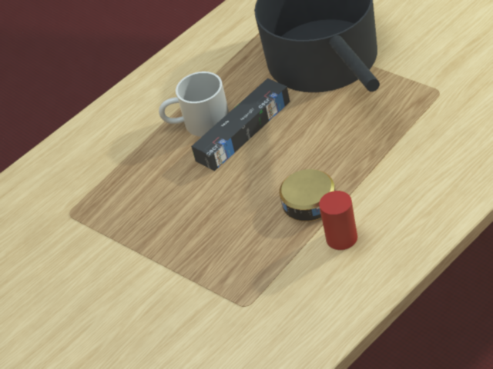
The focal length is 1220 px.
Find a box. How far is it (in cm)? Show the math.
Pixel: (240, 124)
Opposite edges: (198, 162), (283, 85)
Apparent span = sqrt((283 - 198)^2 + (162 - 85)^2) = 115 px
Physical span: about 19.7 cm
Distance from the camera = focal length * physical span / apparent span = 1220 * 19.7 / 115 = 209.0 cm
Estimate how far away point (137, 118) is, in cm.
209.7
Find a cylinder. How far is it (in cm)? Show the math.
Pixel: (338, 220)
Opposite edges: (333, 190), (343, 249)
Apparent span = sqrt((343 - 333)^2 + (249 - 190)^2) = 60 px
Physical span: about 9.0 cm
Distance from the camera = focal length * physical span / apparent span = 1220 * 9.0 / 60 = 183.0 cm
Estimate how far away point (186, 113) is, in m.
2.006
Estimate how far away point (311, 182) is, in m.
1.865
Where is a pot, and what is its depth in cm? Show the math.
Pixel: (320, 54)
Opposite edges: (263, 46), (377, 46)
Apparent span = 377 - 263 = 114 px
Physical span: about 19.4 cm
Distance from the camera = focal length * physical span / apparent span = 1220 * 19.4 / 114 = 207.6 cm
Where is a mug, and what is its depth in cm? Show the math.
Pixel: (198, 102)
Opposite edges: (177, 123), (220, 80)
Apparent span = sqrt((220 - 177)^2 + (123 - 80)^2) = 61 px
Physical span: about 10.2 cm
Distance from the camera = focal length * physical span / apparent span = 1220 * 10.2 / 61 = 204.0 cm
